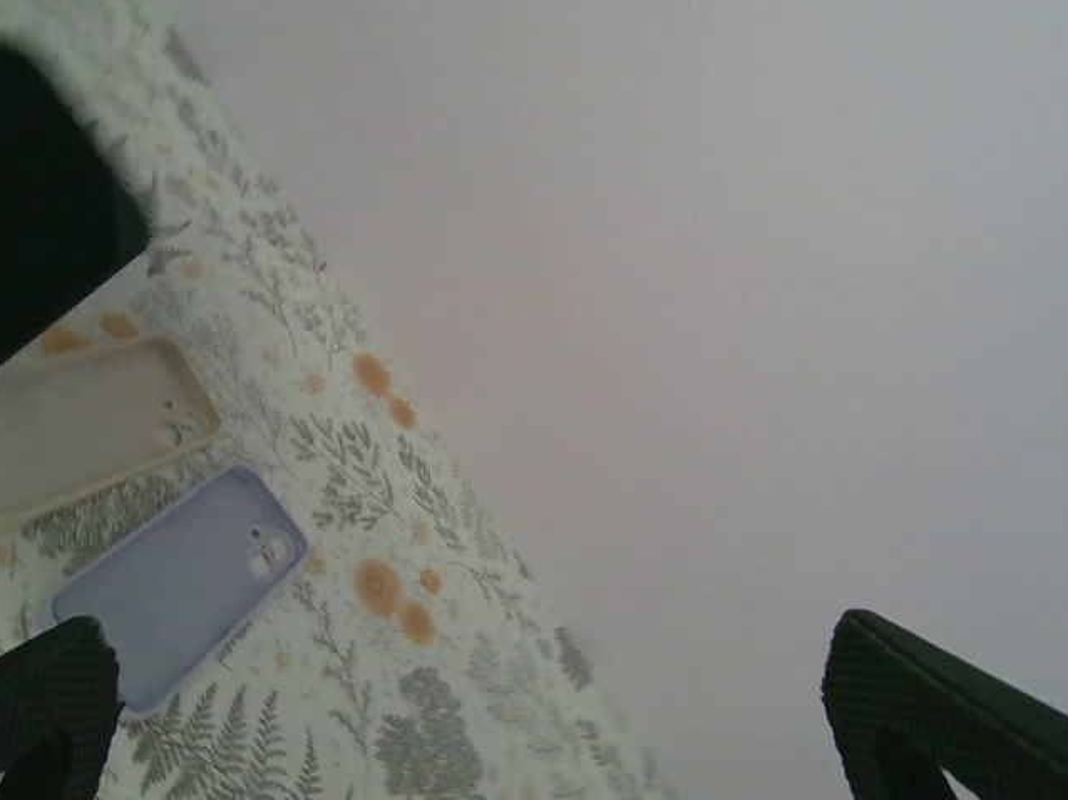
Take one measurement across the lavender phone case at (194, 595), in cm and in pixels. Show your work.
Real size ~ 7.6 cm
Endpoints: (139, 530), (230, 638)
Size in the image = sqrt((230 - 139)**2 + (638 - 530)**2) = 141 px
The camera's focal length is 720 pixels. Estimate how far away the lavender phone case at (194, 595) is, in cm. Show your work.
Depth = focal length * real size / size in the image = 720 * 7.6 / 141 = 38.8 cm
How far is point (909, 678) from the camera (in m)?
0.077
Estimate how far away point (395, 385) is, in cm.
61.1
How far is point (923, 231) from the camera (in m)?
0.433
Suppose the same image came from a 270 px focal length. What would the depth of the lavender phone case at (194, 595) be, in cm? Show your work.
Depth = focal length * real size / size in the image = 270 * 7.6 / 141 = 14.6 cm
